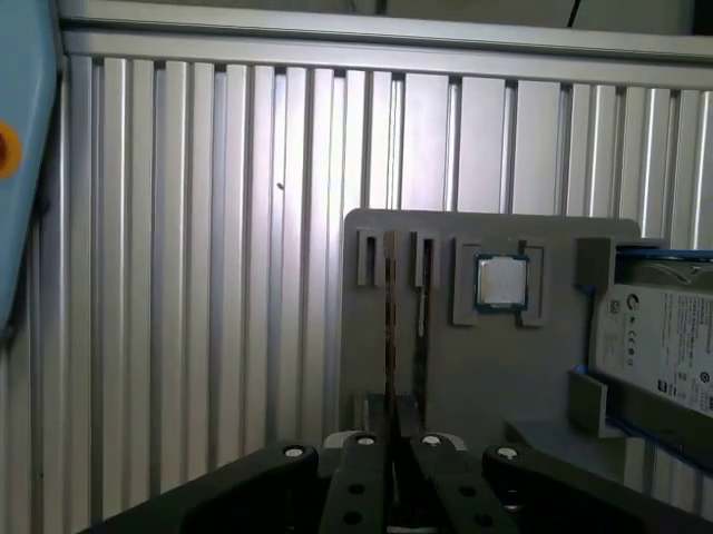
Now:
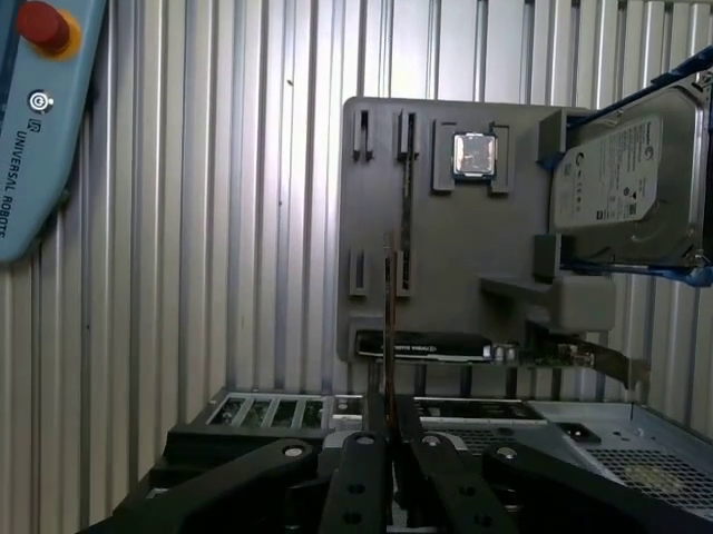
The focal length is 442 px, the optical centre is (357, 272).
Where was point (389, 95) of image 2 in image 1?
[399, 204]
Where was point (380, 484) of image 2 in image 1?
on the gripper
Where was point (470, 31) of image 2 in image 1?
[496, 127]
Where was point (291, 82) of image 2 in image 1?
[281, 186]
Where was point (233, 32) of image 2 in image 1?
[211, 130]
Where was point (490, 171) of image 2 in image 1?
[521, 301]
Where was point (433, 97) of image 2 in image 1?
[452, 206]
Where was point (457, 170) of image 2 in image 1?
[481, 301]
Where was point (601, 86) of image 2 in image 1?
[648, 190]
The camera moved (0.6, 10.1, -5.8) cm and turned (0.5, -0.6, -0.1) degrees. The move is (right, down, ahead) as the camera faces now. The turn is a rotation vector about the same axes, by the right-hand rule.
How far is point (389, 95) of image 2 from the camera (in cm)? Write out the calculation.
Same point in image 1: (399, 204)
Lens distortion: small
Corrected for the turn = (399, 204) rotated by (-0.5, 0.6, 0.1) degrees = (404, 208)
Shift in y = 208 - 95 = 113 px
Pixels from centre = 208 - 272 = -64 px
Depth = (focal length × move down - pixels from centre × move ahead) / shift = (442 × 10.1 - (-64) × (-5.8)) / 113 = (4464.2 - 371.2) / 113 = 4093 / 113 = 36.2 cm
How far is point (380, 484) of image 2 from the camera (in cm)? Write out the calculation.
Same point in image 1: it moves with the camera, so can't triangulate
Estimated depth ≈ 8.9 cm
